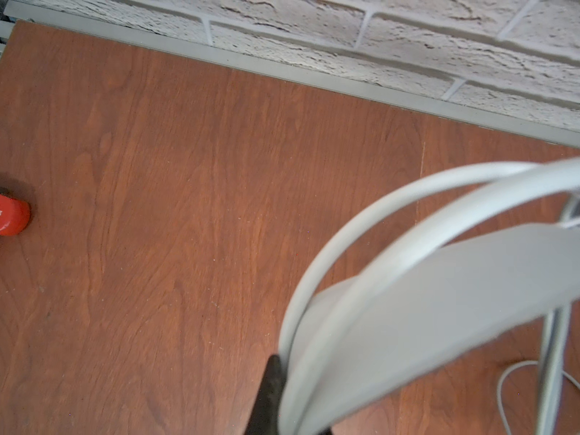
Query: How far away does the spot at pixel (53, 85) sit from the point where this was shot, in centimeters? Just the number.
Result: 29.1
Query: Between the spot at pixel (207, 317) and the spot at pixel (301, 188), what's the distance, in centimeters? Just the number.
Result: 16.7
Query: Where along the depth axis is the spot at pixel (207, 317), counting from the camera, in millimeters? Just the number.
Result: 255
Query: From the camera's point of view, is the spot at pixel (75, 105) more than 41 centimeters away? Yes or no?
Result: No.
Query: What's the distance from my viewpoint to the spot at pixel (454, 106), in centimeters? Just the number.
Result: 33.8
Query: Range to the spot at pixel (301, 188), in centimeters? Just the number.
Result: 28.7
